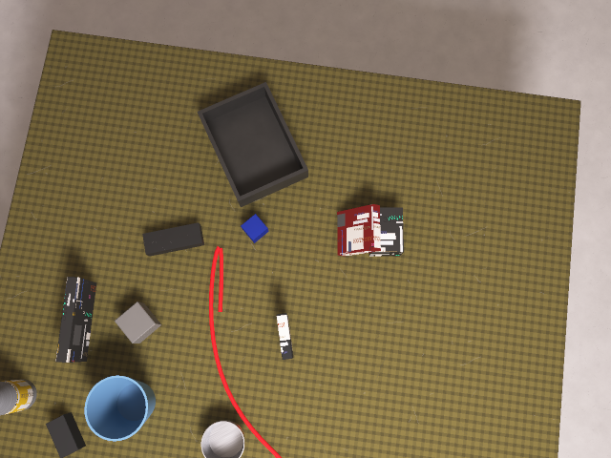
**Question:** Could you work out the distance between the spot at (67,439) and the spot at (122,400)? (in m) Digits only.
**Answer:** 0.096

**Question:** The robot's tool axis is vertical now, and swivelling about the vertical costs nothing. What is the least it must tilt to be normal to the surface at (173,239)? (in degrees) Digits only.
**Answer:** 0

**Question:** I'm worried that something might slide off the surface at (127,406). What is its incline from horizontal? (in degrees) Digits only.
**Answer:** 0

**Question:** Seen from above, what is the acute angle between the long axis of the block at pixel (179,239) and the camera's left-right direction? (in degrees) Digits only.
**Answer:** 12

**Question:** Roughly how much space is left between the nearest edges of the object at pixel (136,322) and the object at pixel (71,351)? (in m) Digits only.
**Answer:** 0.049

